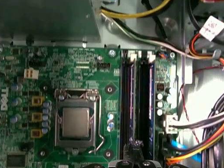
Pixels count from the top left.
Input: What's the distance to the surface at x=213, y=44 from the camera position? Round it.
Output: 17 cm.
Input: Which is closest to the camera between the green board at x=77, y=67 and the surface at x=17, y=2?
Output: The surface at x=17, y=2.
Input: Estimate the camera's range to the surface at x=119, y=33. Round it.
Output: 22 cm.
Input: Find the distance between the surface at x=165, y=79 and the camera. Round it.
Output: 20 cm.
